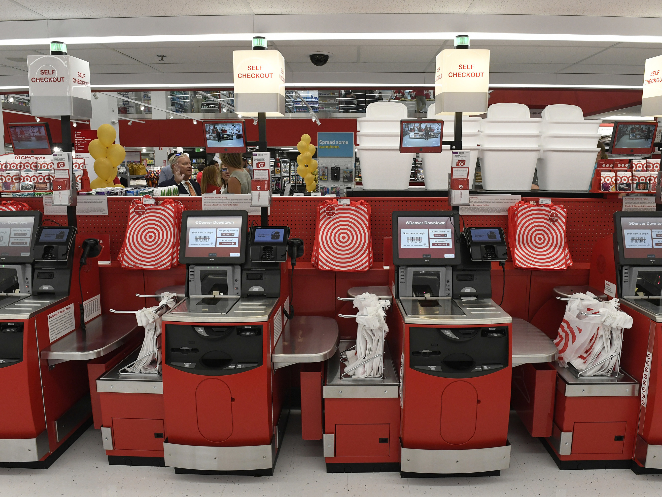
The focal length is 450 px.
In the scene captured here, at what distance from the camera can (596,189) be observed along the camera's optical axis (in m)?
3.30

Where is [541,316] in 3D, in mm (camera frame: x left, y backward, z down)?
(-1606, -3379, 517)

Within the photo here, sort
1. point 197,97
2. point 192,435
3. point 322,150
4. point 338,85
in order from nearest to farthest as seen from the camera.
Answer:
point 192,435
point 322,150
point 338,85
point 197,97

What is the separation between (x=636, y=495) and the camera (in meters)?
2.48

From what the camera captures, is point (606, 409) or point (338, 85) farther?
point (338, 85)

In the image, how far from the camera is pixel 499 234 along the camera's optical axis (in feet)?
9.34

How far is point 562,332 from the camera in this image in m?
2.85

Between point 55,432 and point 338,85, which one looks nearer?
point 55,432

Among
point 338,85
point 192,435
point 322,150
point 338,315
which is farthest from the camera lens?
point 338,85

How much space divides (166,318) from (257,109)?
1542mm

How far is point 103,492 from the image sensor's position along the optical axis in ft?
8.51

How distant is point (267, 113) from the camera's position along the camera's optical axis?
3.23 m

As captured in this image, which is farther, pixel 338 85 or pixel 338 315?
pixel 338 85

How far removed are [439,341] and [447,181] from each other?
1.43 meters

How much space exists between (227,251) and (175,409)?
0.96 metres

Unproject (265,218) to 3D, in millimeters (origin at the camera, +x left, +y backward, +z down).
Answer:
(467, -3229, -215)

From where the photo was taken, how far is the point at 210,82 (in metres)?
7.79

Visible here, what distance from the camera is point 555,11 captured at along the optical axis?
14.5ft

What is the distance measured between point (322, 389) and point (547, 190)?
2.27 m

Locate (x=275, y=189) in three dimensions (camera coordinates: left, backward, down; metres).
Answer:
(1.43, -11.77, -1.53)

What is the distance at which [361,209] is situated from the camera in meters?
3.29

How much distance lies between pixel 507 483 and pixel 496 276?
1.39 meters

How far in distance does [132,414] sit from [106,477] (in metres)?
0.40
